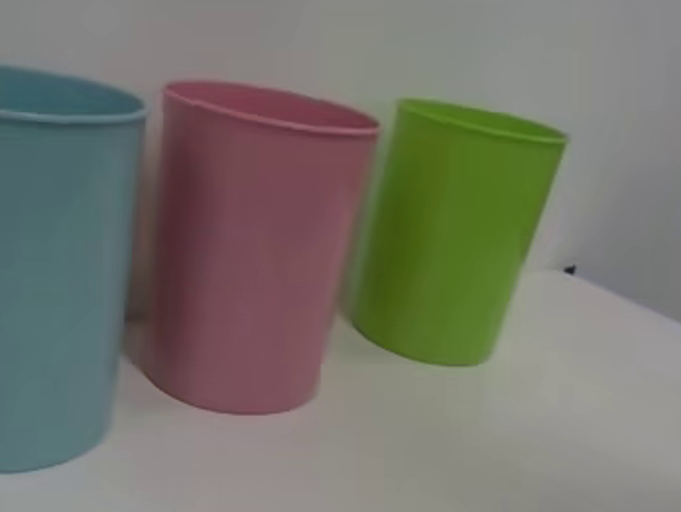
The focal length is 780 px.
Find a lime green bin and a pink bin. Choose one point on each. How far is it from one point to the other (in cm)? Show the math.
Lime green bin: at (455, 217), depth ≈ 68.8 cm
Pink bin: at (254, 221), depth ≈ 53.3 cm
Gap in the image plane ≈ 17.5 cm
Depth gap = 68.8 - 53.3 = 15.5 cm
Distance = √(gap in the image plane² + depth gap²) = √(17.5² + 15.5²) = 23.4 cm
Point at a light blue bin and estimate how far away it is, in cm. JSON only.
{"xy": [2, 239], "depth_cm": 41.9}
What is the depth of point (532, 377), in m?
0.77
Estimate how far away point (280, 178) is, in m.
0.52
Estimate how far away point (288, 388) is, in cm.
61.0
